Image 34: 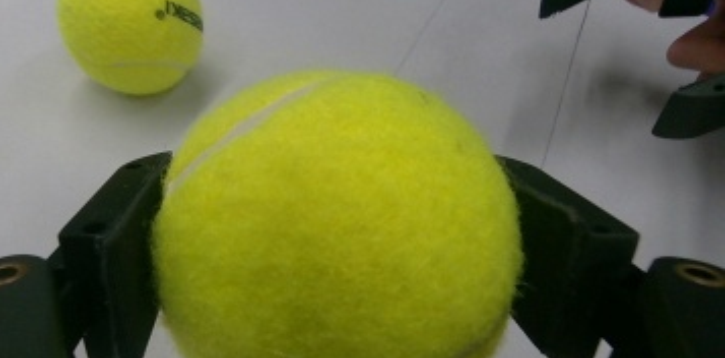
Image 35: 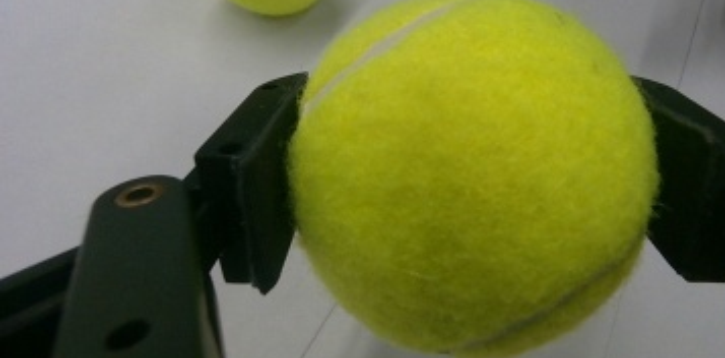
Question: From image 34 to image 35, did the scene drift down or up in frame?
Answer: up

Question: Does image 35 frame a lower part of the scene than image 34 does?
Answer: yes

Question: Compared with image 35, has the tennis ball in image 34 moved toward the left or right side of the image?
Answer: left

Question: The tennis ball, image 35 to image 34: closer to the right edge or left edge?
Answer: left edge

